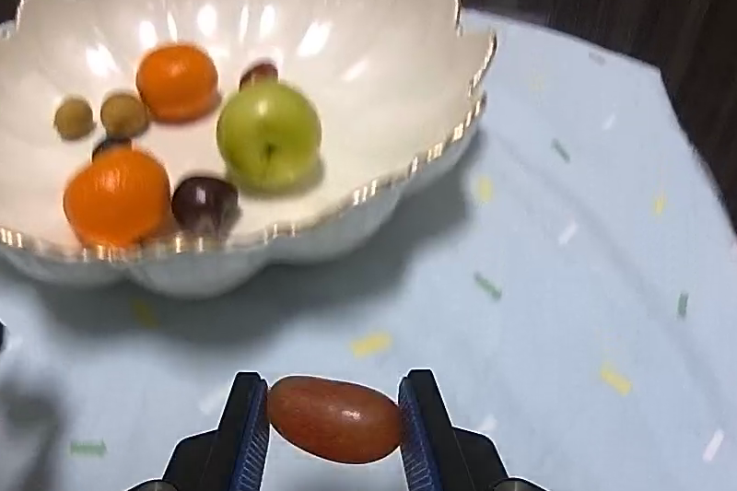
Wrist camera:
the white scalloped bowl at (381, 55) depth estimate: 12 in.
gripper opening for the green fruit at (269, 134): 2 in.
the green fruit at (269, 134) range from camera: 10 in.
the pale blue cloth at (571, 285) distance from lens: 9 in.
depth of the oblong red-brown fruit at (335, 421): 4 in.
